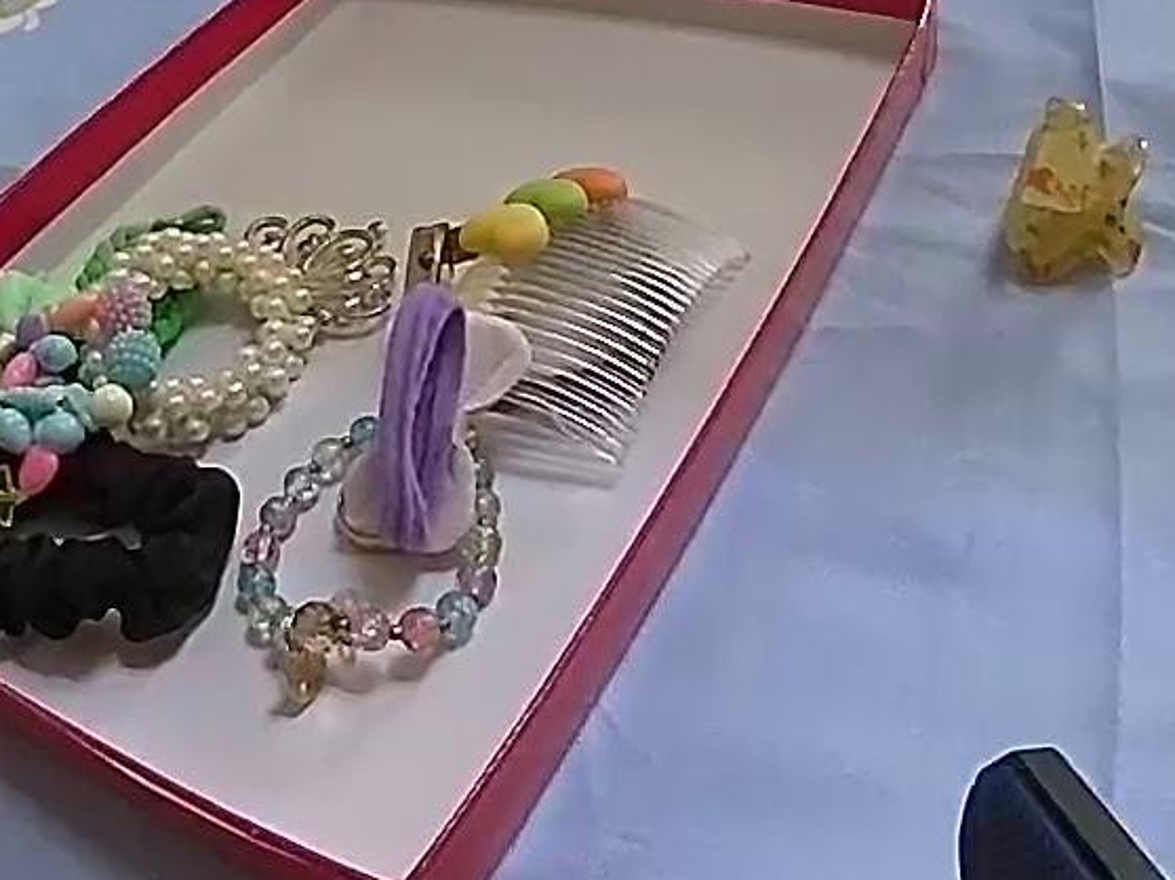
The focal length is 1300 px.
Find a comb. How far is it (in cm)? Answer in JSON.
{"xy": [601, 306], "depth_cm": 28.7}
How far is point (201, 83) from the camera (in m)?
0.403
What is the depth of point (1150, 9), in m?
0.336
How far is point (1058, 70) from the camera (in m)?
0.329
